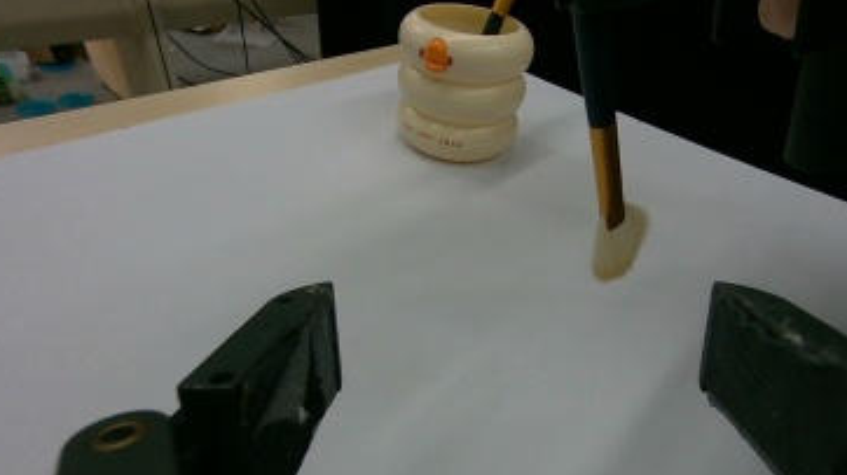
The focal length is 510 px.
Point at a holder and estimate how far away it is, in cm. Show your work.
Position in the image: (466, 78)
Edge pixels: (398, 79), (522, 79)
Size in pixels = 522 − 398 = 124 px
True size ≈ 9.6 cm
Depth = focal length × true size ÷ size in pixels = 510 × 9.6 ÷ 124 = 39.5 cm
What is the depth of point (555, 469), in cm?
22.7
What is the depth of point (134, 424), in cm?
6.6
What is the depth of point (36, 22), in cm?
128.7
